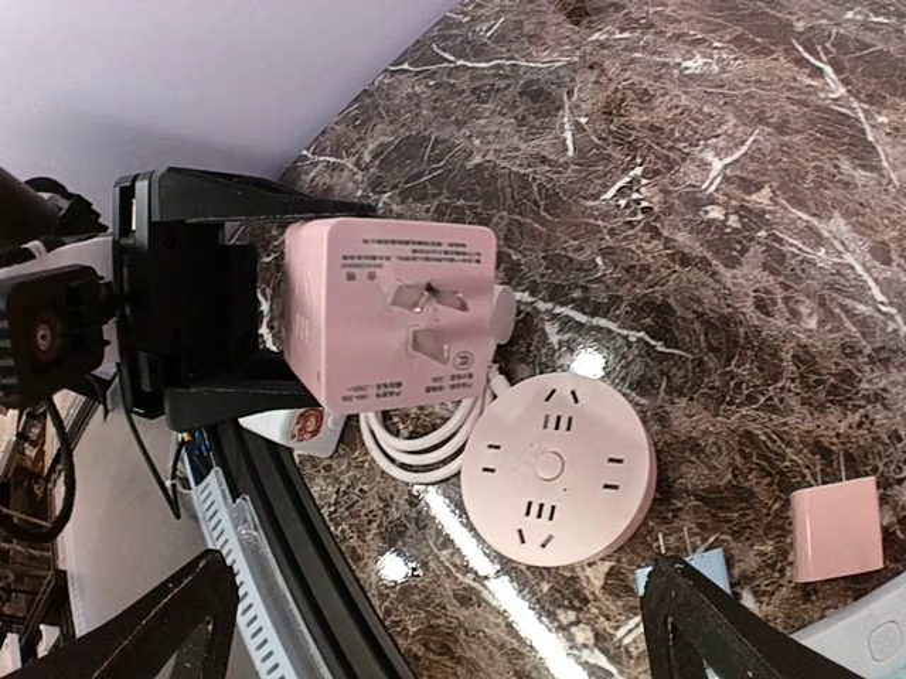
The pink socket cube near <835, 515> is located 0.181 meters from the end effector's fingertips.
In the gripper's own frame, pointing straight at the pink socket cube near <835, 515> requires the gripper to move down.
